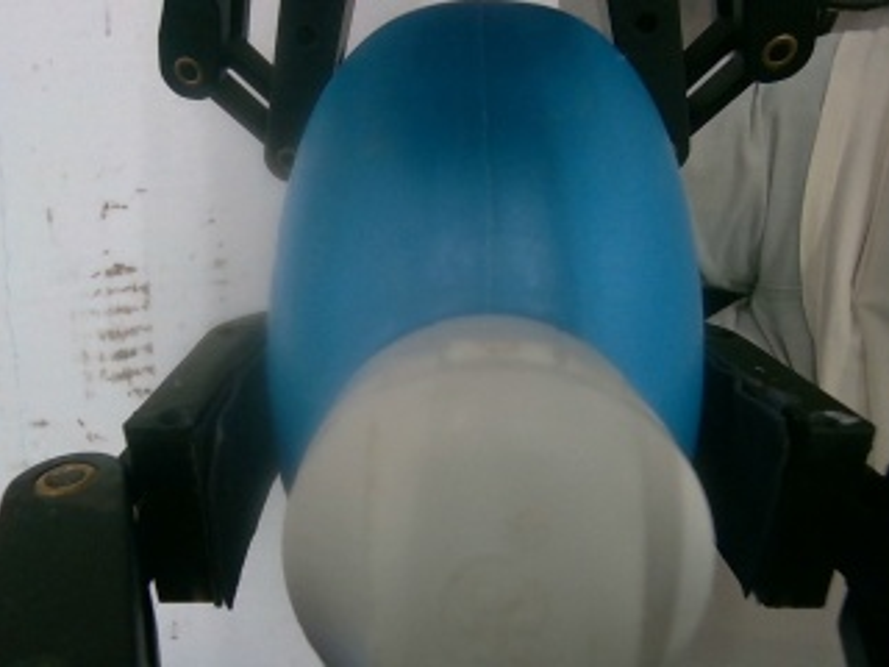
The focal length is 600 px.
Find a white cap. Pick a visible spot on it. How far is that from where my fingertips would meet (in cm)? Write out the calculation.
Where the fingertips would meet: pixel (464, 368), depth ~ 11.2 cm
White cap: pixel (501, 540), depth ~ 5.5 cm
Ahead = object depth - fingertip depth = 5.5 - 11.2 = -5.7 cm
Right of the fingertips ~ -0.2 cm
Down from the fingertips ~ 1.3 cm
Total distance = sqrt(ahead**2 + right**2 + down**2) = sqrt((-5.7)**2 + (-0.2)**2 + 1.3**2) = 5.8 cm
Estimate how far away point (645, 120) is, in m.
0.079
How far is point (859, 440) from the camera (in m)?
0.070
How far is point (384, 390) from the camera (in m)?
0.061
